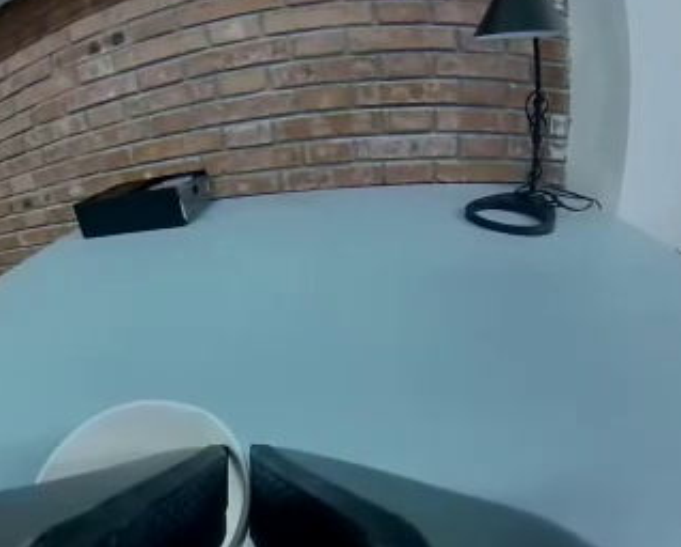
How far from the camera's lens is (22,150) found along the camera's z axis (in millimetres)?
606

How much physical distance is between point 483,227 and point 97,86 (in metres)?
0.901

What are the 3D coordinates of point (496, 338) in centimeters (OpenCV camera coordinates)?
(13.9, 5.5, 28.5)

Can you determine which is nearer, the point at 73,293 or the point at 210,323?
the point at 210,323

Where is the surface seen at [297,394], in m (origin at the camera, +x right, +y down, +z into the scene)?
(-0.028, 0.089, 0.227)

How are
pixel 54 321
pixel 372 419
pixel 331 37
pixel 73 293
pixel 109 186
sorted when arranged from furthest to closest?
pixel 109 186 > pixel 331 37 > pixel 73 293 > pixel 54 321 > pixel 372 419

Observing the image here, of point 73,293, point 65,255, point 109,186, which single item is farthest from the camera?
point 109,186

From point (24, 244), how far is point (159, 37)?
0.806m

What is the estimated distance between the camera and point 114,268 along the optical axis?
411 millimetres

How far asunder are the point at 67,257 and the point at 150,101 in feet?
1.417

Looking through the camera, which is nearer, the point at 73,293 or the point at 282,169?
the point at 73,293

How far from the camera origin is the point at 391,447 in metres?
0.192

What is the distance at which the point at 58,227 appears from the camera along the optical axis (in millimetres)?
725

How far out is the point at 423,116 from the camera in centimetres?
71.8

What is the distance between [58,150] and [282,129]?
2.078 feet

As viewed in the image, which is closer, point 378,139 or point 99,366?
point 99,366

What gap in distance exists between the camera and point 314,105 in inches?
26.99

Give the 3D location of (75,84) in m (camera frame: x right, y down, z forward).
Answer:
(-0.634, -0.511, 0.570)

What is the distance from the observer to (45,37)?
0.495 meters

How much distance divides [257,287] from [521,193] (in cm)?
52.2

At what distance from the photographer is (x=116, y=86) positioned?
0.596 m

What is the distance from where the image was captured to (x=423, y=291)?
353 mm

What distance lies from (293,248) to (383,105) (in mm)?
450
